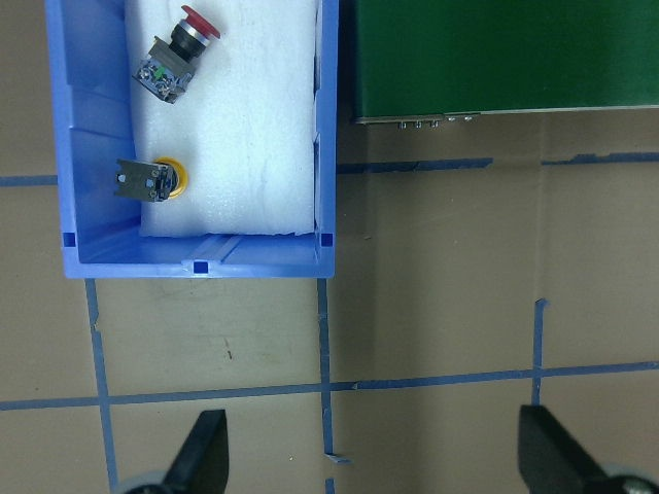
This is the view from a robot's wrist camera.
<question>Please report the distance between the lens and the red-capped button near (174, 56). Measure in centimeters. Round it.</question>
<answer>That's 41cm.</answer>
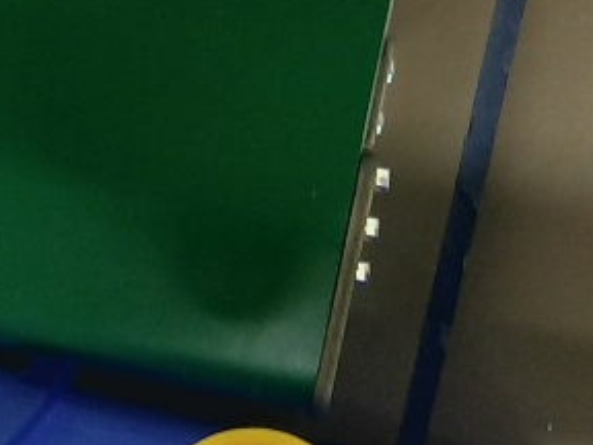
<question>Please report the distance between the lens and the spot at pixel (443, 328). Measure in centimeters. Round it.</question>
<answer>That's 36cm.</answer>
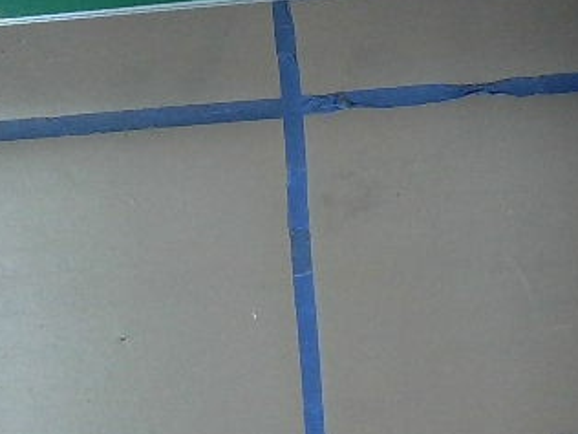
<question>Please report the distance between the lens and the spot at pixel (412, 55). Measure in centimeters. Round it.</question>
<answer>That's 43cm.</answer>
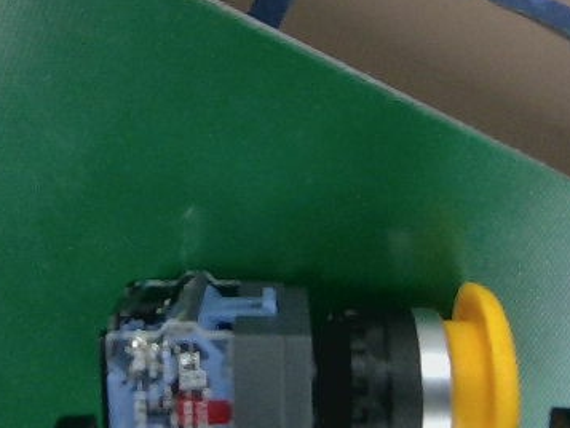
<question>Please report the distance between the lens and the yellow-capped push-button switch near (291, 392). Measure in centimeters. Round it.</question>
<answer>That's 13cm.</answer>
